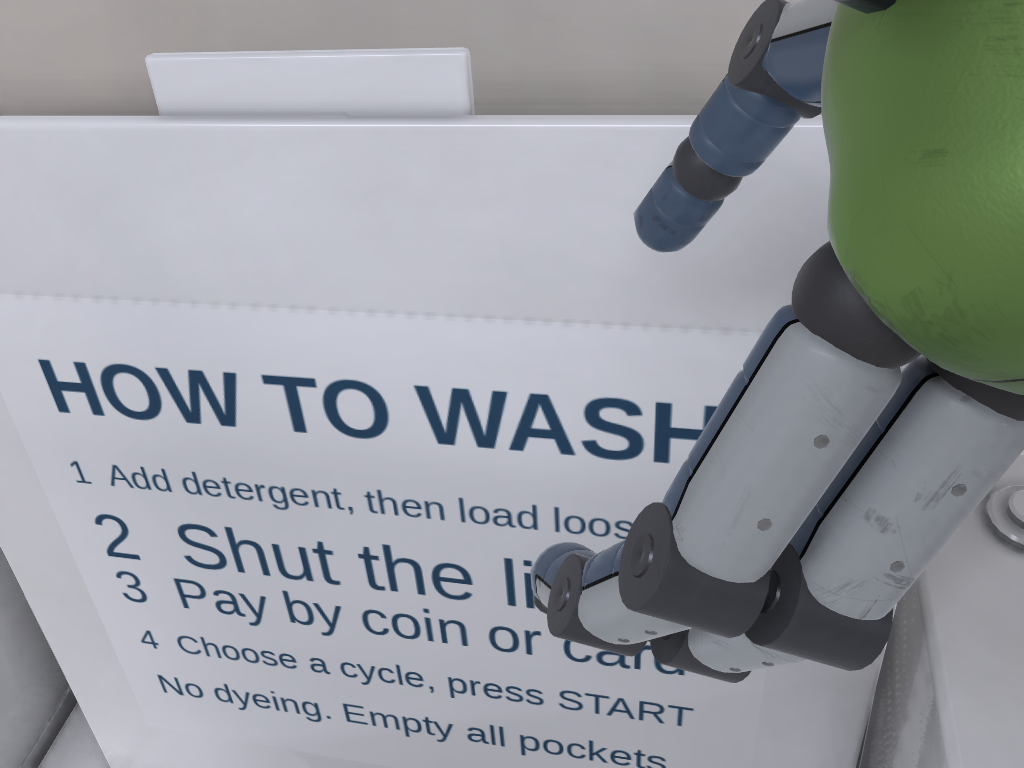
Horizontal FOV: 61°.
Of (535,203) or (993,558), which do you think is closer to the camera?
(535,203)

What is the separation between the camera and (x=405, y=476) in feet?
1.245

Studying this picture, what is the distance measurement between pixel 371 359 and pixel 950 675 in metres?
0.280

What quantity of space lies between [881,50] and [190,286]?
304mm

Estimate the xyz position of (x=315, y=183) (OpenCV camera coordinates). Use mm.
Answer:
(-72, -73, 313)

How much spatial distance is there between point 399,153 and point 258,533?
212 mm

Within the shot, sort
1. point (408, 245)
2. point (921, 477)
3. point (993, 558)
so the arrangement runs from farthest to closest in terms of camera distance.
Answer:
point (993, 558) → point (408, 245) → point (921, 477)

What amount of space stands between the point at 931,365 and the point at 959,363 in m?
0.020

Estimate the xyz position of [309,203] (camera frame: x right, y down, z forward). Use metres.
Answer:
(-0.075, -0.067, 0.318)

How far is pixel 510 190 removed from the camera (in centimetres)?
29.9

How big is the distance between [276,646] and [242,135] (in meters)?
0.281

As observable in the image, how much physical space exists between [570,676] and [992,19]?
385mm

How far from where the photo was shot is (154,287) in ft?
1.163

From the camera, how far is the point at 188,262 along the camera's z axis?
34.4cm

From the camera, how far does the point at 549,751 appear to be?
1.518 ft

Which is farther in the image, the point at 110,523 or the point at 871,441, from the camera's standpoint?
the point at 110,523

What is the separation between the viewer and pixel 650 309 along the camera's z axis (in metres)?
0.311

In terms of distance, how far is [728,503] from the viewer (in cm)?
12.2

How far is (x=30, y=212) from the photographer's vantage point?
1.141ft

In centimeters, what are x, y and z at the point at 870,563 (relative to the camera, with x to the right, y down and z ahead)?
(5.3, 2.7, 12.8)

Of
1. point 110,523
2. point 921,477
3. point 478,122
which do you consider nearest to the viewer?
point 921,477

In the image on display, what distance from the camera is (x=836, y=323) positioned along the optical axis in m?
0.110

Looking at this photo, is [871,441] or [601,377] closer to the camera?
[871,441]
